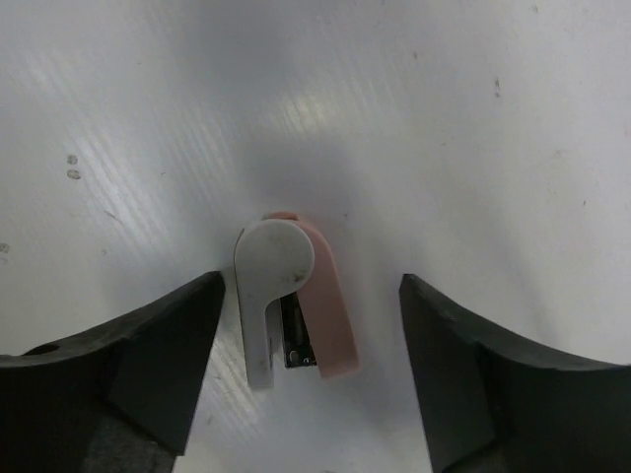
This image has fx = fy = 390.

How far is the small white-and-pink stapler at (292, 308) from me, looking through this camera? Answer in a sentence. The depth of the small white-and-pink stapler at (292, 308) is 13.1 cm.
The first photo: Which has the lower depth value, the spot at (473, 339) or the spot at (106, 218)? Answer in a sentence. Of the spot at (473, 339) and the spot at (106, 218), the camera is closer to the spot at (473, 339).
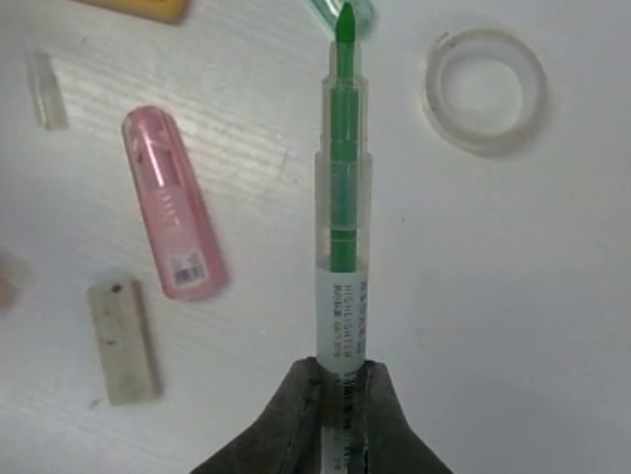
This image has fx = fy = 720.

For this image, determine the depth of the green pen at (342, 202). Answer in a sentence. The z-distance from the camera to the green pen at (342, 202) is 12.9 cm.
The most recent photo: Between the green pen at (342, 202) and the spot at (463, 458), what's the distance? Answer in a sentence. From the green pen at (342, 202) to the spot at (463, 458) it is 23.0 cm.
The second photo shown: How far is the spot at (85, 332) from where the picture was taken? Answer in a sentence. By my estimate, the spot at (85, 332) is 32.9 cm from the camera.
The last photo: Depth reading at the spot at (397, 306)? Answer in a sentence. The spot at (397, 306) sits 32.2 cm from the camera.
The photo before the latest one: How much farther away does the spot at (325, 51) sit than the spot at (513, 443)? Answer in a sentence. With the spot at (513, 443) set to zero depth, the spot at (325, 51) sits at 7.2 cm.
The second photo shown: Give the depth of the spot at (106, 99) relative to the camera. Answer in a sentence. The spot at (106, 99) sits 32.8 cm from the camera.
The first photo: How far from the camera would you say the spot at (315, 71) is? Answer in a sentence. The camera is separated from the spot at (315, 71) by 13.8 cm.
